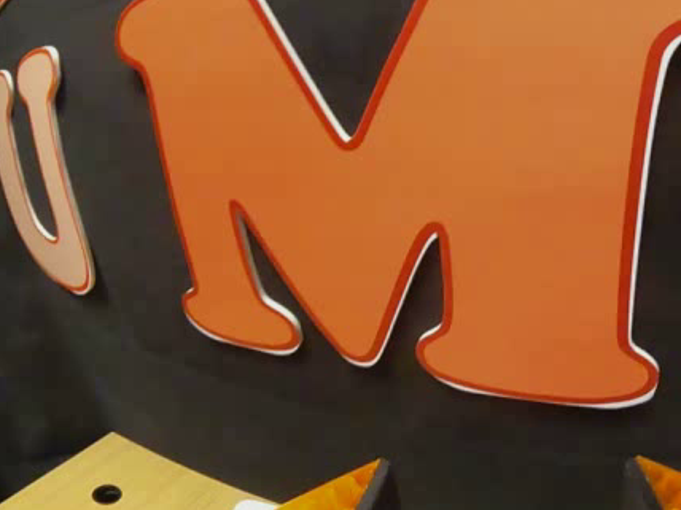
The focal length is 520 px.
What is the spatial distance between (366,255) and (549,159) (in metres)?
0.12

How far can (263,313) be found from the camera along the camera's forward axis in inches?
13.65

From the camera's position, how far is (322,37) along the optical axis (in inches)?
9.37

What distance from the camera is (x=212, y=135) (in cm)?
29.3

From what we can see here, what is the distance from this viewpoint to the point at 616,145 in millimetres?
189

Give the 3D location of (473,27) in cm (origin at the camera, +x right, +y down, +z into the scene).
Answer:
(5.1, -11.3, 19.6)

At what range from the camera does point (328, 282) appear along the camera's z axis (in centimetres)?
30.2

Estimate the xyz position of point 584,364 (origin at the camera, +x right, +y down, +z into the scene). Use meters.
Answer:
(0.129, 0.069, 0.246)

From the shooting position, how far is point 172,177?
32.8 cm

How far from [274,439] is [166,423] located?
23.0 centimetres

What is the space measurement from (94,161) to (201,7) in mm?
181

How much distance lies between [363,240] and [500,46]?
133 mm

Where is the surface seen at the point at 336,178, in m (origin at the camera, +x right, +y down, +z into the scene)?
(-0.003, -0.044, 0.264)

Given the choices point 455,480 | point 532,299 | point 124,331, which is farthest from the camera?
point 124,331

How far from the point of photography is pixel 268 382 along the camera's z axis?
0.40 metres

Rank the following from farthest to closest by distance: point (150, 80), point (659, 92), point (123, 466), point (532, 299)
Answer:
point (123, 466)
point (150, 80)
point (532, 299)
point (659, 92)

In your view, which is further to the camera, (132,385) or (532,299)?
(132,385)

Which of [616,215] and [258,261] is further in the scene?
[258,261]

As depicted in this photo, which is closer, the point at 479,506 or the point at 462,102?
the point at 462,102

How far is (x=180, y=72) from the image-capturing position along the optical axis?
0.28 metres

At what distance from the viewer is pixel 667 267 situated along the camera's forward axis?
208 millimetres

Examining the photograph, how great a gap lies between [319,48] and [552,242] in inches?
6.34

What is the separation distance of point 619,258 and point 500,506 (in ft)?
0.92
